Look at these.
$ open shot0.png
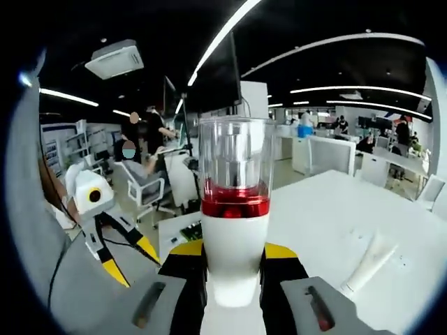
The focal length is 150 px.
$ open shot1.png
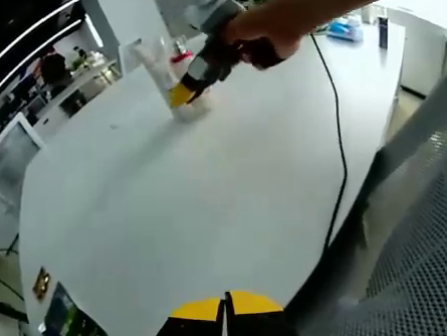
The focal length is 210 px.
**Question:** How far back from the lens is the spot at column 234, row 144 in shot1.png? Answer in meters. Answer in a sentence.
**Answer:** It's 0.34 m away.

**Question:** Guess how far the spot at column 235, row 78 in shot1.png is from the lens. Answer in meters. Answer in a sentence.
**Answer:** The spot at column 235, row 78 in shot1.png sits about 0.52 m away.

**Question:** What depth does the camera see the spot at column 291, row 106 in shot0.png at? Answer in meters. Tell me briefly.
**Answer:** 5.20 m or so.

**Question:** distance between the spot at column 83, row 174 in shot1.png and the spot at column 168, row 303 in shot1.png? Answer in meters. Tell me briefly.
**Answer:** approx 0.38 m

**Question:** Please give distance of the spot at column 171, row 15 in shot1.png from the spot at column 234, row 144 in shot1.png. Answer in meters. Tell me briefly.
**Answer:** Estimated: 3.39 m.

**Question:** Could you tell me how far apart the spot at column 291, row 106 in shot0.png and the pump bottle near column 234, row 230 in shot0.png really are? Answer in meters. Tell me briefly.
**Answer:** Just about 6.32 m.

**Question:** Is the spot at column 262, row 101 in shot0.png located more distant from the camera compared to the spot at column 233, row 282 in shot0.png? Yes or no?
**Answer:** Yes

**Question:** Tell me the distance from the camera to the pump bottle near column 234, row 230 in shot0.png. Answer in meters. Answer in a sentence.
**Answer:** I'd say 0.08 m.

